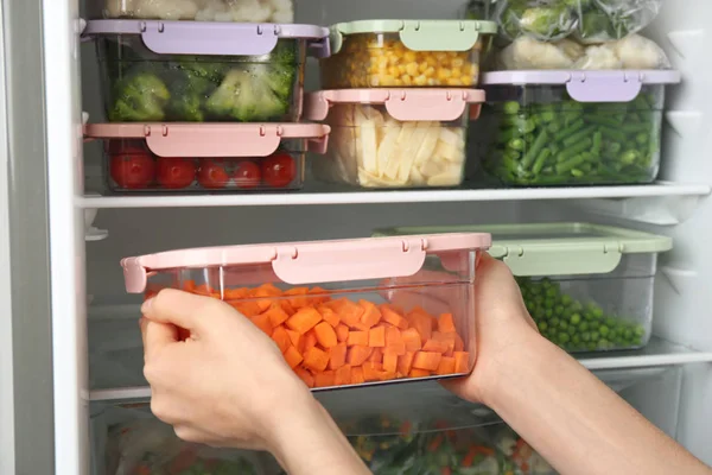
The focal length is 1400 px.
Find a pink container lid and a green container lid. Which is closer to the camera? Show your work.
Pink container lid: pixel (310, 258), depth: about 80.6 cm
Green container lid: pixel (554, 245), depth: about 99.0 cm
Depths: 80.6 < 99.0
Closer to the camera: pink container lid
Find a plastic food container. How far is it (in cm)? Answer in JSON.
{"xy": [342, 302], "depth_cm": 82.1}
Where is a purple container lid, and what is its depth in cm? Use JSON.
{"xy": [213, 37], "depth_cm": 91.7}
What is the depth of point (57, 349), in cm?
76.2
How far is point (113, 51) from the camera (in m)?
0.919
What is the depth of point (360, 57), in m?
0.972
